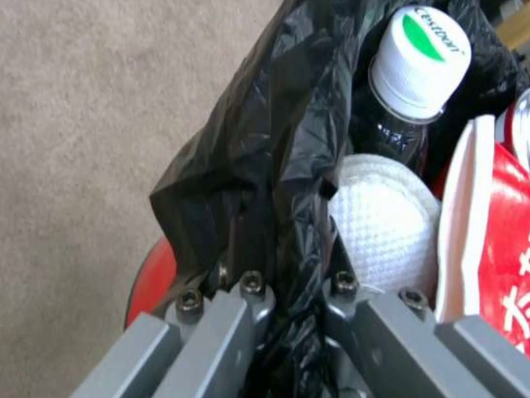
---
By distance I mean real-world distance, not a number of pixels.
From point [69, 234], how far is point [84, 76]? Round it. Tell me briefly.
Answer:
About 0.21m apart.
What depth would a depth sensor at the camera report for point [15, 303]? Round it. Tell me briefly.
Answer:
Somewhere near 0.38m.
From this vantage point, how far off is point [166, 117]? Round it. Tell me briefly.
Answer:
Looks like 0.60m.
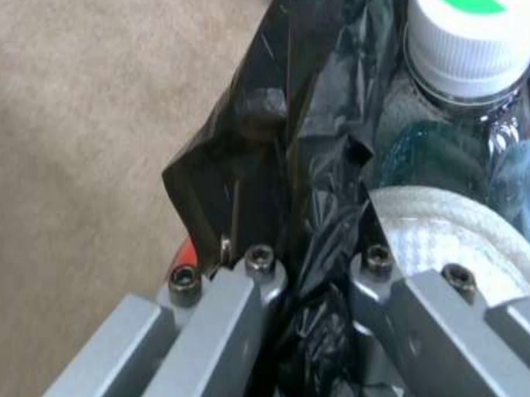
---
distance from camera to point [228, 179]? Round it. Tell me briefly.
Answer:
0.11m, roughly.
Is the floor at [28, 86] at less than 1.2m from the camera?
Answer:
Yes.
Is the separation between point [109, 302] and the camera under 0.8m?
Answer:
Yes.
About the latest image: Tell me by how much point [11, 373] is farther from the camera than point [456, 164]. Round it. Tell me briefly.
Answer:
0.37m.
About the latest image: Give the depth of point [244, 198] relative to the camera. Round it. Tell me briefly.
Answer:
0.11m, roughly.
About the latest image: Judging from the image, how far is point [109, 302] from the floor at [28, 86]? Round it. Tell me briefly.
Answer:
~0.34m
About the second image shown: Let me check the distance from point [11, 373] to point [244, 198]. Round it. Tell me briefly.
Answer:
About 0.52m, straight-line.
